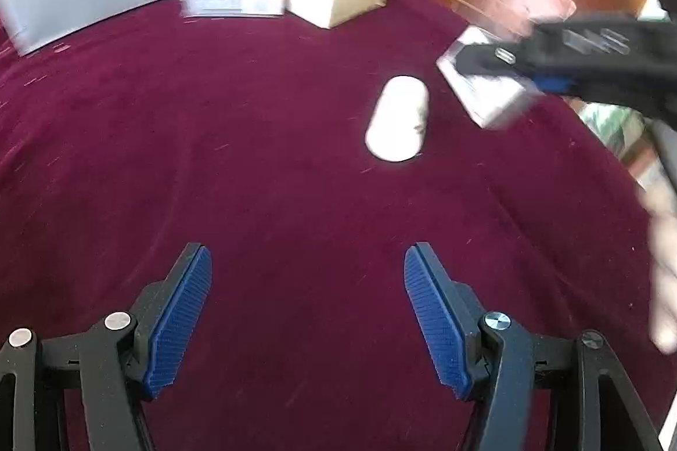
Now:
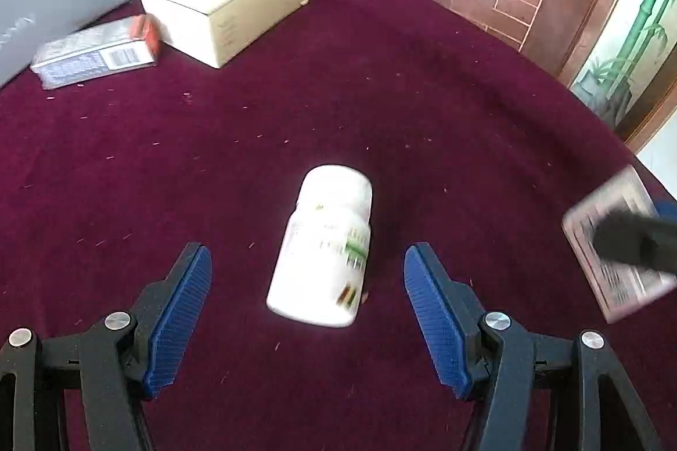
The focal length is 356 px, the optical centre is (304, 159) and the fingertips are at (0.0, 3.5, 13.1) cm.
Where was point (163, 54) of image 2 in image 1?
[284, 14]
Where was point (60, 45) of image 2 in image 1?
out of view
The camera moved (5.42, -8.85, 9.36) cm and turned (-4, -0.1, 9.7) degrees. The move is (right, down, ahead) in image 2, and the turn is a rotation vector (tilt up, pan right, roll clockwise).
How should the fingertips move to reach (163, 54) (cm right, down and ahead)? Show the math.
In image 1: (284, 14)
Lens distortion: too large to triangulate
Depth by eye: about 23.0 cm
Right of the camera: about -10.0 cm
Down from the camera: about -7.4 cm
From the fingertips = (right, down, depth) - fingertips = (-10.0, -7.4, 23.0) - (0.0, 3.5, 13.1) = (-10.0, -10.9, 9.9) cm
Would closing now pinch that exact spot? no
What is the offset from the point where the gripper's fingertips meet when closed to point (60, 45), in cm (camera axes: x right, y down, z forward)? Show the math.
In image 1: out of view, so can't triangulate
Depth by eye: about 20.2 cm
Right of the camera: about -17.5 cm
Down from the camera: about -8.2 cm
From the fingertips = (right, down, depth) - fingertips = (-17.5, -8.2, 20.2) - (0.0, 3.5, 13.1) = (-17.5, -11.7, 7.1) cm
Would closing now pinch that exact spot? no
